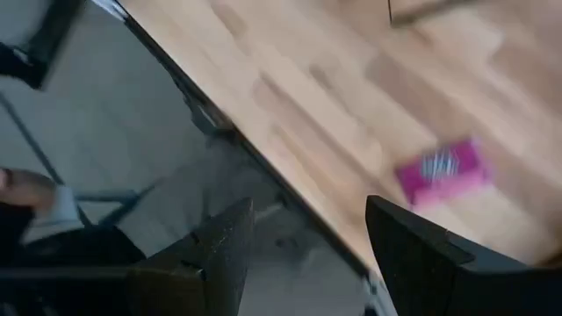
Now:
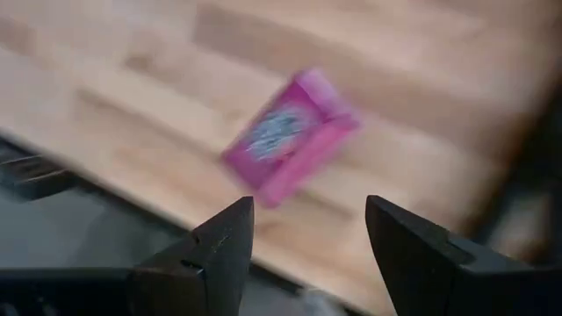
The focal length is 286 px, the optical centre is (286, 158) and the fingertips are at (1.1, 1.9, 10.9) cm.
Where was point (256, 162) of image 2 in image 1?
[420, 178]
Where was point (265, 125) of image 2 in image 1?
[433, 160]
